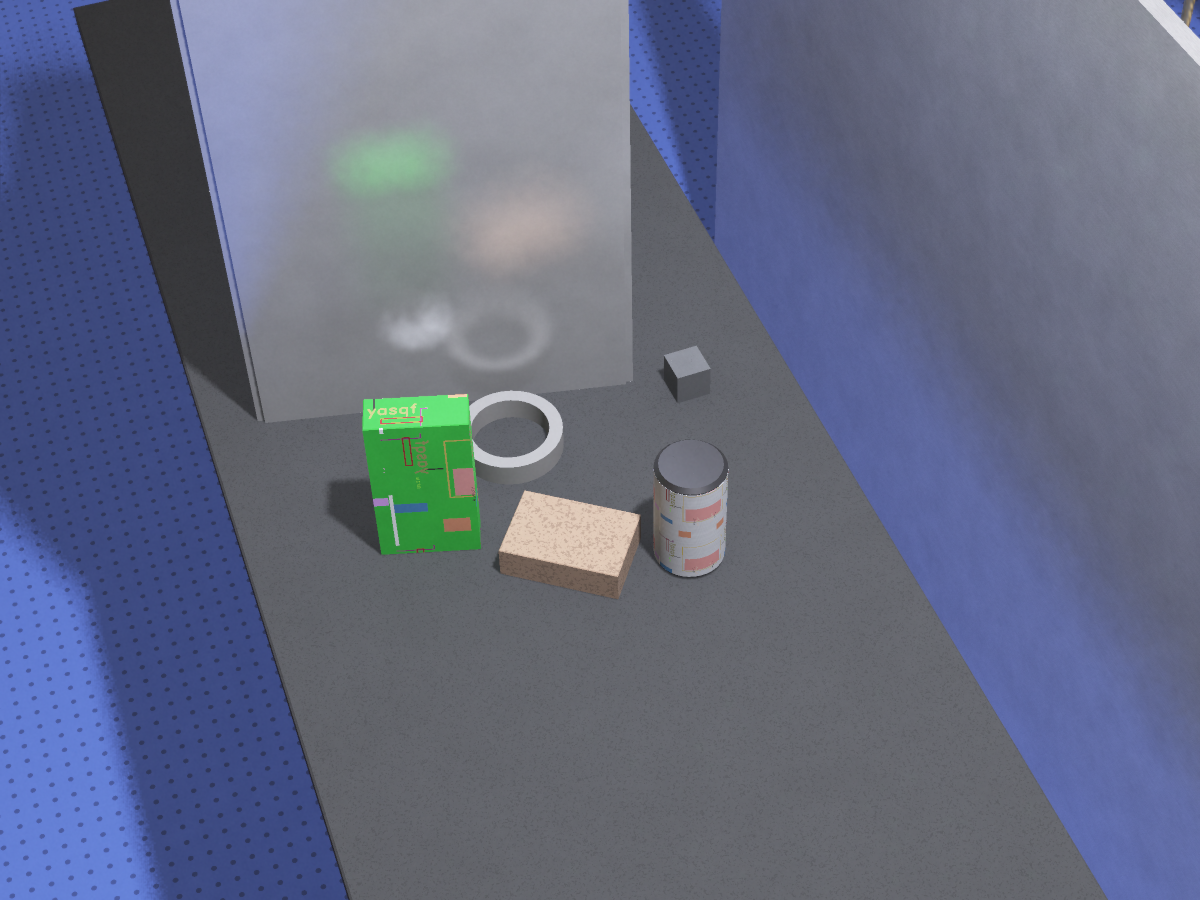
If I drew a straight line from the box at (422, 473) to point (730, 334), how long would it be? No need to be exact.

Approx. 0.4m.

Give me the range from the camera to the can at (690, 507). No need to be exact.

Approx. 1.8m.

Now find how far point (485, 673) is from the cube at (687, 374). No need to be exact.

Approx. 0.4m.

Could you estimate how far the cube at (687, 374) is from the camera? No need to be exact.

Approx. 2.0m.

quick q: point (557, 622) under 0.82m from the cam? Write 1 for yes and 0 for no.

0

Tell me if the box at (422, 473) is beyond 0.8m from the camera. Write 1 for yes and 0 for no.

1

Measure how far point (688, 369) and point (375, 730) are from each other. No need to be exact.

Approx. 0.5m.

